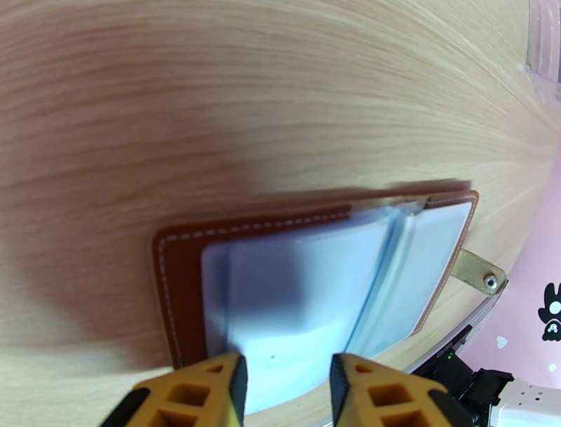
How far does the camera sit from the point at column 479, row 263?
15.2 centimeters
please estimate depth for the tan strap @ column 477, row 270
15.4 centimeters
Would you say the point at column 531, row 204 or the wallet @ column 182, row 246 is farther from the camera?
the point at column 531, row 204
Estimate the distance between the camera and the point at column 188, row 180.
6.3 centimeters
